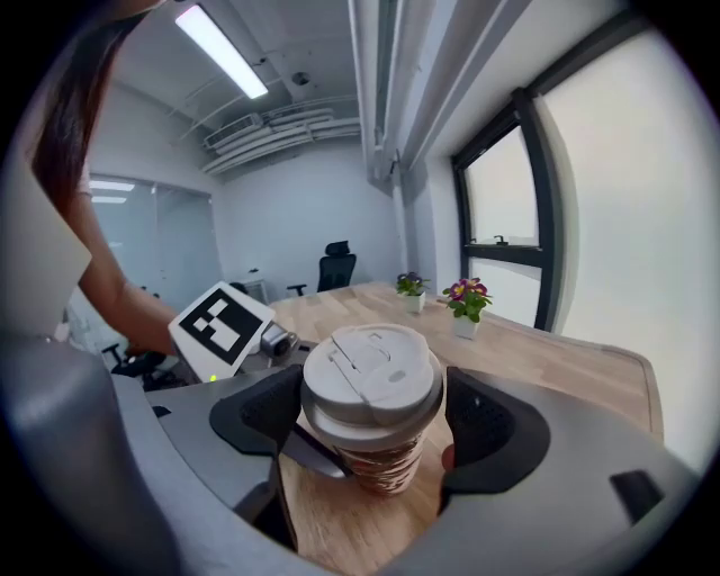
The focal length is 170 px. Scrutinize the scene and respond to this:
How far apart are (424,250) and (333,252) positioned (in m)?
1.10

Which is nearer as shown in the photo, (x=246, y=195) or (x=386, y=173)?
(x=386, y=173)

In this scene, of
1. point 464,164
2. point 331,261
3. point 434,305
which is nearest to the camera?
point 434,305

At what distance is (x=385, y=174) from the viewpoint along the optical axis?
2139mm

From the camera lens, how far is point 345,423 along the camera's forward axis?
0.06 m

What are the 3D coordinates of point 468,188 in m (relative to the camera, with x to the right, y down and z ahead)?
(0.891, -0.869, 1.261)

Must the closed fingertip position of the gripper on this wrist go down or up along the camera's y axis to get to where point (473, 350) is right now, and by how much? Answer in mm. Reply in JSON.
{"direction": "down", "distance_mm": 98}

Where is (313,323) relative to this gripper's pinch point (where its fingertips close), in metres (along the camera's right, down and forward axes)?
(-0.205, 0.092, 0.525)

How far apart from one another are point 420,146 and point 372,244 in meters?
1.47

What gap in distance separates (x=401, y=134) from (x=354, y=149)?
4.664 ft

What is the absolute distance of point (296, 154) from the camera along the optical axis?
7.358 feet

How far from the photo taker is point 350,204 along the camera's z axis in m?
2.43

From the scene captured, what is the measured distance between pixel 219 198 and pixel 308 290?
97.10 inches

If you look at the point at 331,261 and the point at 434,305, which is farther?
the point at 331,261

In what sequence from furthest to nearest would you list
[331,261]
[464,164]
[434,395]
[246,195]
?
[246,195]
[331,261]
[464,164]
[434,395]

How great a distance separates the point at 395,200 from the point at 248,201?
2453mm

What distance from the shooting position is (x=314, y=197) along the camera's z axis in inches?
94.62

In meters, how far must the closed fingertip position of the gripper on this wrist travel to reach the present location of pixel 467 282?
0.38

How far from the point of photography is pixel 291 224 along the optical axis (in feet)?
8.14

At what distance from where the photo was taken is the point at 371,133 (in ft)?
3.91

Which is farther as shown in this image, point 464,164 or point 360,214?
point 360,214

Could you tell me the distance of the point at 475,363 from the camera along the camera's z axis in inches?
11.97

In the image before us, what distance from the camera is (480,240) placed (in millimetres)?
1280

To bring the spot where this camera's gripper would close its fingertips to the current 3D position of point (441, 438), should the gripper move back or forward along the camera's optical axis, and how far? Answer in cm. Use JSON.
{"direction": "forward", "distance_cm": 6.8}

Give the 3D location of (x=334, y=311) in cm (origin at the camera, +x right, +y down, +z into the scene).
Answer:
(-14.8, 11.1, 73.8)

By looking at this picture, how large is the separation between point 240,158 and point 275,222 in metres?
1.25

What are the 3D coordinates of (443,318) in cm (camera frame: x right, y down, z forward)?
(25.0, 10.9, 53.1)
